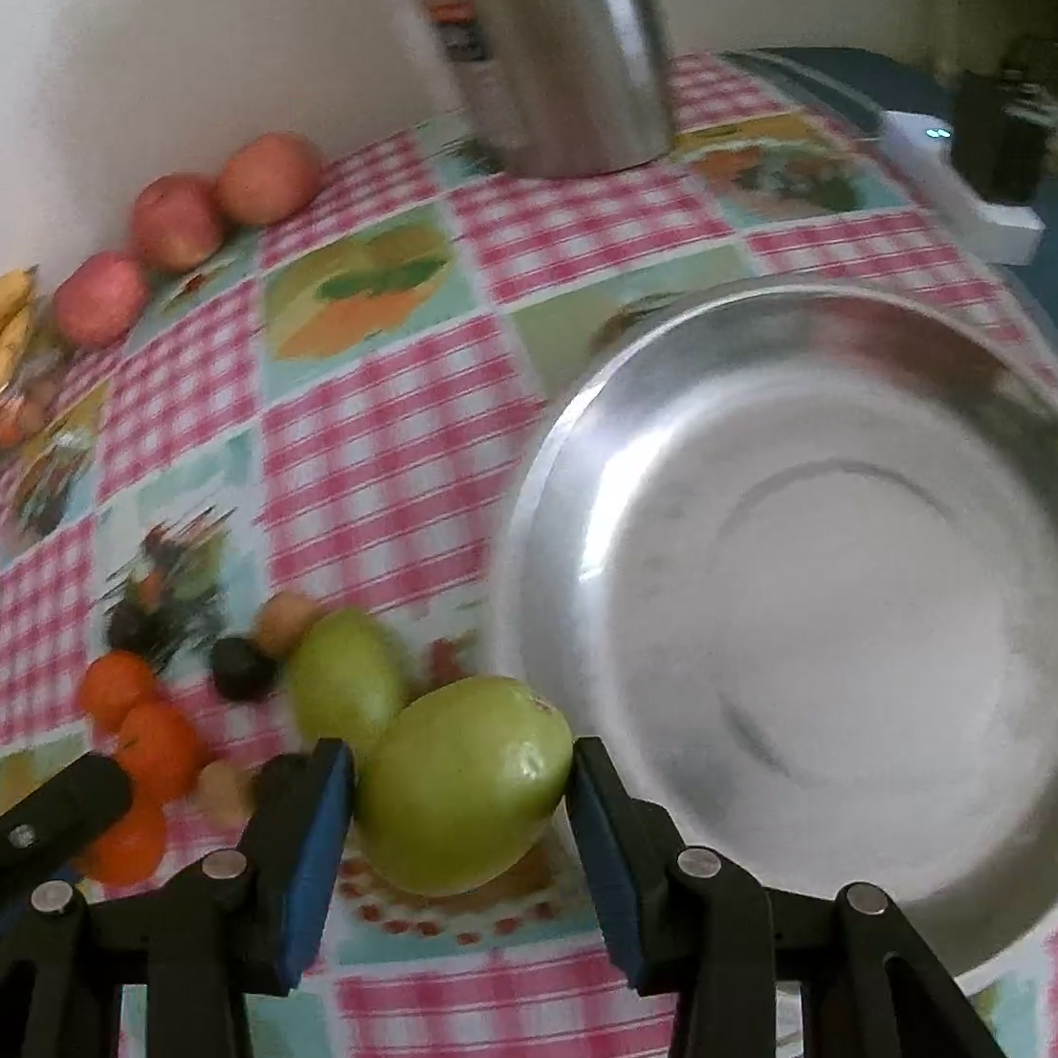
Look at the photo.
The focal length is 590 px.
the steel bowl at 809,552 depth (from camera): 6.5 inches
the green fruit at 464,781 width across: 1.5 inches
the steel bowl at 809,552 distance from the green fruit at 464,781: 5.4 inches
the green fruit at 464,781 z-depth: 4.1 inches
